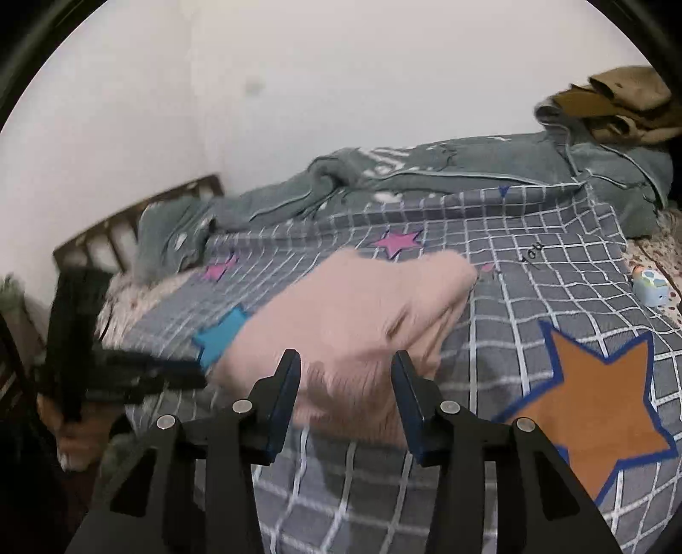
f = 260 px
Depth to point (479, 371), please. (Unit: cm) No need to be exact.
18 cm

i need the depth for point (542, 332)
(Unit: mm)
183 mm

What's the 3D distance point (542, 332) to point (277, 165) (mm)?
1199 mm

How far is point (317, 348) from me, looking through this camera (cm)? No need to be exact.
19 cm

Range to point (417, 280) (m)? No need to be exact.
0.23 m

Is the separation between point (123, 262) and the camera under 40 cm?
no

